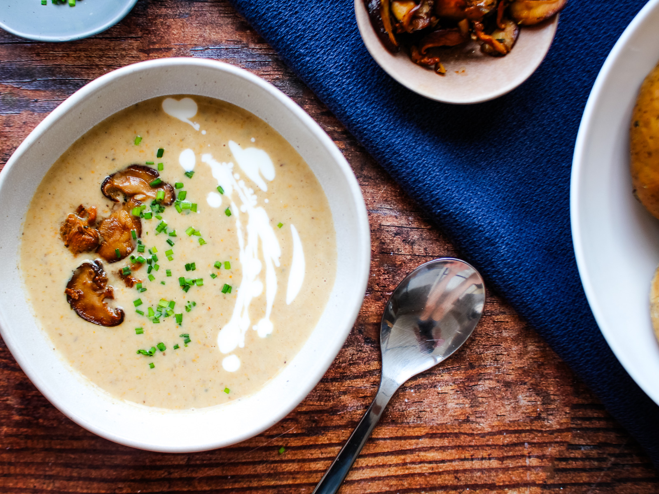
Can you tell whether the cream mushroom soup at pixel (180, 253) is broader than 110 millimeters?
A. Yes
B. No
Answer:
A.
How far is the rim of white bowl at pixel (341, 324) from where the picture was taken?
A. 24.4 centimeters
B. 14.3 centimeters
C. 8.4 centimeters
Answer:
A.
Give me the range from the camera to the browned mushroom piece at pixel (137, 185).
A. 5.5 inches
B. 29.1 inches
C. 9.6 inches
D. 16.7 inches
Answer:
C.
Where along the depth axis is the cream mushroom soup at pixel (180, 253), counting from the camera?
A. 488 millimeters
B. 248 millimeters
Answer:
B.
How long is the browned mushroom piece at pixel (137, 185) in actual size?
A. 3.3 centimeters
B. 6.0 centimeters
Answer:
A.
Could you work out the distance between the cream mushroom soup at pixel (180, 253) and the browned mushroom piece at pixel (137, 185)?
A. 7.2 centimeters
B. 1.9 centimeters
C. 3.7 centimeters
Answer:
C.
